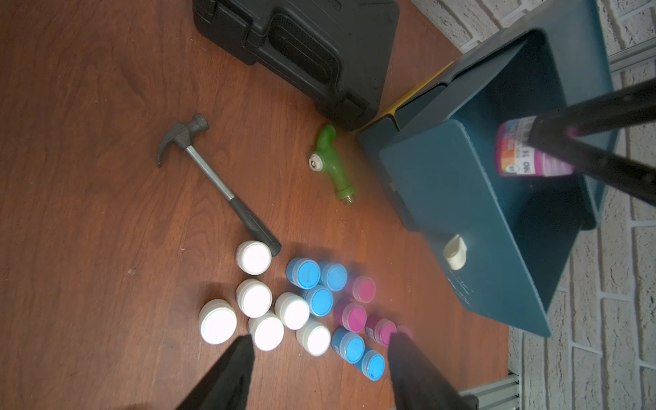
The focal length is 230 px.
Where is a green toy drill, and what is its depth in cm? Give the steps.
Location: (333, 163)
Edge pixels: (318, 135), (338, 198)
Size in the image = sqrt((338 - 318)^2 + (198 - 135)^2) = 66 px
Actual size: about 8.8 cm
Depth = focal length * actual size / size in the image = 230 * 8.8 / 66 = 30.7 cm
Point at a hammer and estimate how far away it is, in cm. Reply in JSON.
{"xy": [219, 181], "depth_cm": 25.6}
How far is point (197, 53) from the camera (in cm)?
26.1
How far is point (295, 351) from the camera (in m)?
0.300
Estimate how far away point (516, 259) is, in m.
0.154
